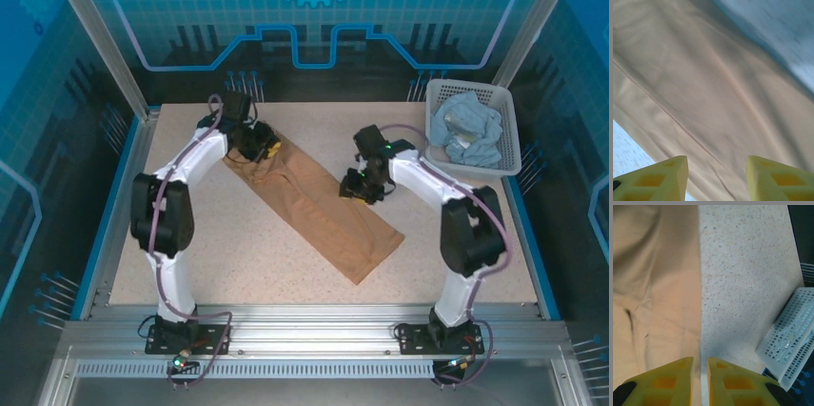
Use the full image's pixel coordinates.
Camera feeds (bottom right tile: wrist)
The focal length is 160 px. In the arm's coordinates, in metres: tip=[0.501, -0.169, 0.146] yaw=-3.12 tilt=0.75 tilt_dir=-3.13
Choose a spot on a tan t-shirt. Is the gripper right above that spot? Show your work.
Tan t-shirt: pixel (627, 288)
Where the gripper would land: (620, 294)
Error right in the image ≈ 0.009 m
Error up in the image ≈ 0.005 m
Image right, in the arm's axes = (cos(yaw), sin(yaw)) = (cos(-3.12), sin(-3.12)) = (-1.000, -0.022)
Image up, in the arm's axes = (-sin(yaw), cos(yaw)) = (0.022, -1.000)
Move = error right × image right + error up × image up = 0.009 × (-1.000, -0.022) + 0.005 × (0.022, -1.000) = (-0.009, -0.005) m
Target = tip + move = (0.501, -0.169) + (-0.009, -0.005) = (0.492, -0.174) m
Length of the move = √((-0.009)² + (-0.005)²) = 0.010 m
Lined up (within 0.02 m)? 0.010 < 0.02, so yes
